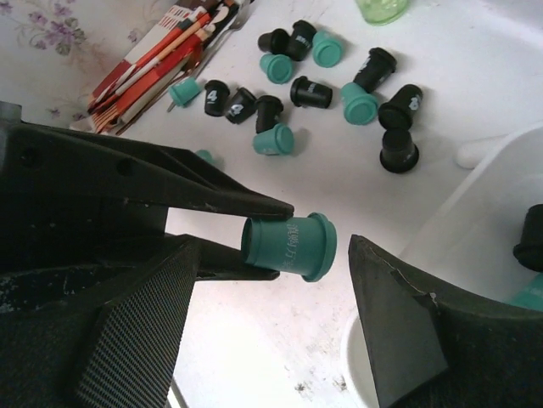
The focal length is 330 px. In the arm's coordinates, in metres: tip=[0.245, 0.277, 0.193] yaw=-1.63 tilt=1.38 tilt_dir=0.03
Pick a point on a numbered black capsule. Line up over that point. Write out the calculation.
Numbered black capsule: at (217, 93)
Spot straight below the gripper: (278, 258)
Offset right in the picture ≈ -0.149 m
Offset up in the picture ≈ 0.296 m
Picture right, in the arm's axes = (cos(yaw), sin(yaw)) = (cos(-1.63), sin(-1.63)) = (-0.059, -0.998)
Picture up, in the arm's axes = (-sin(yaw), cos(yaw)) = (0.998, -0.059)
Move = offset right × picture right + offset up × picture up = -0.149 × (-0.059, -0.998) + 0.296 × (0.998, -0.059) = (0.304, 0.131) m
New position = tip + move = (0.245, 0.277) + (0.304, 0.131) = (0.549, 0.408) m
Length of the move = √(0.304² + 0.131²) = 0.331 m
Already lined up (within 0.02 m)? 0.331 ≥ 0.02, so no
